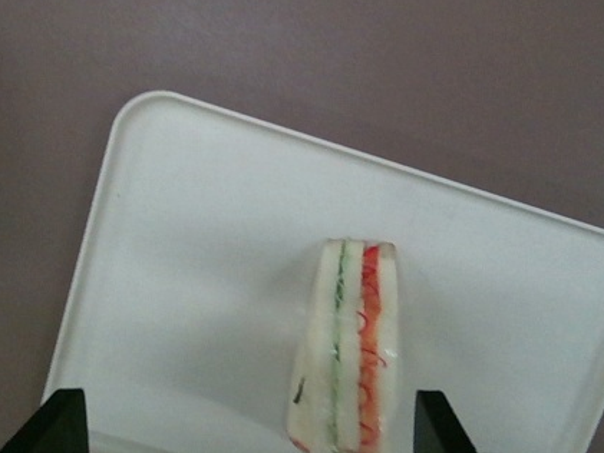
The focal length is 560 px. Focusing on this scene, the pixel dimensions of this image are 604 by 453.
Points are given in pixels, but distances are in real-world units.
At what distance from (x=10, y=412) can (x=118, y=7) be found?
0.293 meters

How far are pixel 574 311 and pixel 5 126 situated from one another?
408 millimetres

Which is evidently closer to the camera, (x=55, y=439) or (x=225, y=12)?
(x=55, y=439)

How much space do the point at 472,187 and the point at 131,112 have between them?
0.763ft

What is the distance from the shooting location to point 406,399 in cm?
40.0

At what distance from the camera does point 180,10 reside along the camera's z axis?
0.356 m

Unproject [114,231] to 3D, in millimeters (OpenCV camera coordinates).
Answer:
(-128, 3, 376)

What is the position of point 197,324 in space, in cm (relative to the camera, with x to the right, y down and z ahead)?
(-7.3, 6.8, 38.8)

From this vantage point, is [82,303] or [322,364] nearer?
[322,364]

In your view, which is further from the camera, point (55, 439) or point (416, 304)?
point (416, 304)

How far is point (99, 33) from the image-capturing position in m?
0.357

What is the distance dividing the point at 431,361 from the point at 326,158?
0.161 m

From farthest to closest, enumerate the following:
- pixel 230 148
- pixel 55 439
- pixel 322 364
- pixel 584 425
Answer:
pixel 584 425 > pixel 230 148 > pixel 322 364 > pixel 55 439

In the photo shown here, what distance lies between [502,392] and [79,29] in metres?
0.381

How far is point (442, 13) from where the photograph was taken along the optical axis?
1.177ft

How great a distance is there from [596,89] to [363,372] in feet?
0.789

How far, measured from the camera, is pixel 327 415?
0.335m

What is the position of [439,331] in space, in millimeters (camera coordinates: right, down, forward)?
(96, 74, 391)

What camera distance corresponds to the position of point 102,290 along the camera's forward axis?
38.3cm

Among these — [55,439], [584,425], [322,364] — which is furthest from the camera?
[584,425]

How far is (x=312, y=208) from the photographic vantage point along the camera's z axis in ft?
1.235

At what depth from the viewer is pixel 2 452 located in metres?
0.115

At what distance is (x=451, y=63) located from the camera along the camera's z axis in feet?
1.194
